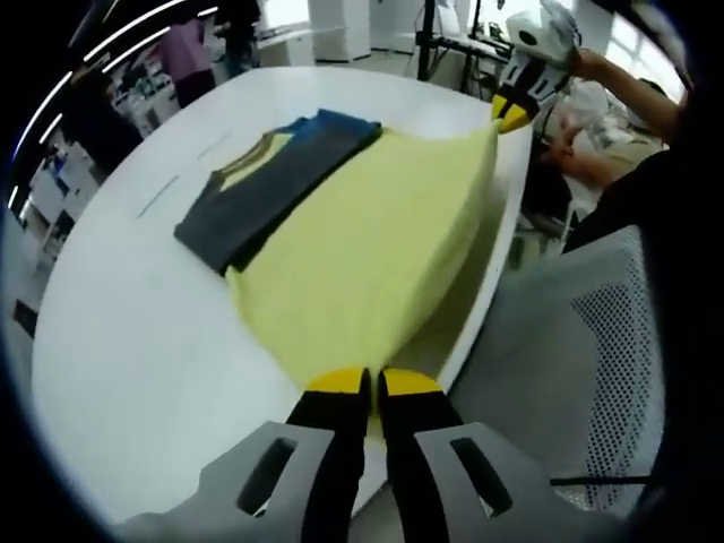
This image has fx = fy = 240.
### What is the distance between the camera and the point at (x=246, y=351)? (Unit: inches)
7.7in from the camera.

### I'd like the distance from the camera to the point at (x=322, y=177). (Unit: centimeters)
Close to 30.0cm.

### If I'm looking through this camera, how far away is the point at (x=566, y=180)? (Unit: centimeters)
It's about 63.7cm away.

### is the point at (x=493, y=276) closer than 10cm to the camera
No

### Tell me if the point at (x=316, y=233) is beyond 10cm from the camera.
Yes

